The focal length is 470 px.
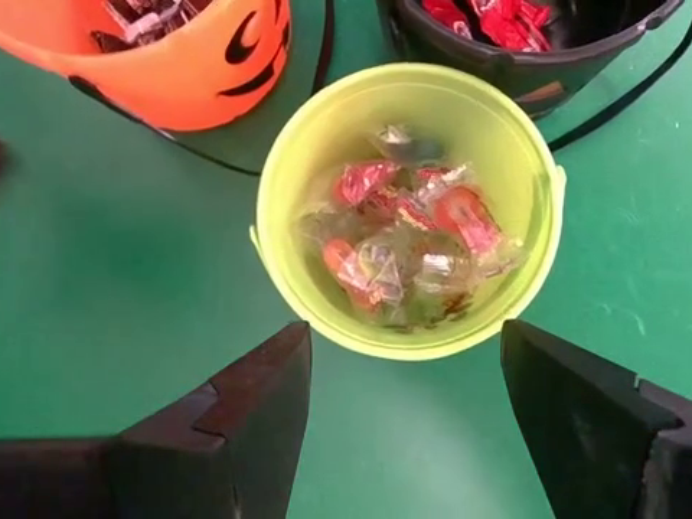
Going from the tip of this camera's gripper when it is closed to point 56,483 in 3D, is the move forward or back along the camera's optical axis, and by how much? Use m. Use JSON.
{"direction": "back", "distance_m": 0.072}

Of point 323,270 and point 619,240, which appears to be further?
point 619,240

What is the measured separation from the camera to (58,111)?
1.242 ft

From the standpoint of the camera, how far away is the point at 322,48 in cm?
36.5

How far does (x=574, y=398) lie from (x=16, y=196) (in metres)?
0.423

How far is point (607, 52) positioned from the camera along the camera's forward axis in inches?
8.27

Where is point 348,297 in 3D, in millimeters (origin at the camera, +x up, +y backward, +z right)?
(-22, -273, 2)

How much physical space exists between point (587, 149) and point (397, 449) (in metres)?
0.257

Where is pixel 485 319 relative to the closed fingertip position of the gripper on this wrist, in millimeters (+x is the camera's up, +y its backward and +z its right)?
(-10, -116, 52)

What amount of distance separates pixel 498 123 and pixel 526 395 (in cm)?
18.3

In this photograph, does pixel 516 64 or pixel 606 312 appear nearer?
pixel 516 64

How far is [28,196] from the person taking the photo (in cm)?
37.2

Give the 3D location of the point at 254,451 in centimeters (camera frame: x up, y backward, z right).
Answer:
(-2.8, -6.9, -1.3)

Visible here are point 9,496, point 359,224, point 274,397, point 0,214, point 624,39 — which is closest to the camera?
point 9,496

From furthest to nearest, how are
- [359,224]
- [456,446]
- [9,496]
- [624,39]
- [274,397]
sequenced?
1. [456,446]
2. [359,224]
3. [624,39]
4. [274,397]
5. [9,496]

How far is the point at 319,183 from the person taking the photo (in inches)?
10.80

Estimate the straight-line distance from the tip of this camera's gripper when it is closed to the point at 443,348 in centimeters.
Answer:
11.4

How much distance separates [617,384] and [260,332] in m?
0.291

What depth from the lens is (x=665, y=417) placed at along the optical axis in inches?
2.37

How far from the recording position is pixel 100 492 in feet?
0.121

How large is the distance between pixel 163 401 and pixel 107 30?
279 millimetres

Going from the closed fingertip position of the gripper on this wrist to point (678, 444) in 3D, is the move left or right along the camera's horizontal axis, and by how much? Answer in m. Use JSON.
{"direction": "right", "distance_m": 0.024}

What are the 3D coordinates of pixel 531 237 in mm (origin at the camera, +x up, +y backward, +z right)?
(11, -234, 95)

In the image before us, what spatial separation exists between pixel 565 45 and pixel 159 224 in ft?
1.069

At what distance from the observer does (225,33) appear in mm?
249

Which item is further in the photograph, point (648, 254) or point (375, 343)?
point (648, 254)

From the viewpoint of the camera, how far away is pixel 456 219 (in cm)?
25.1
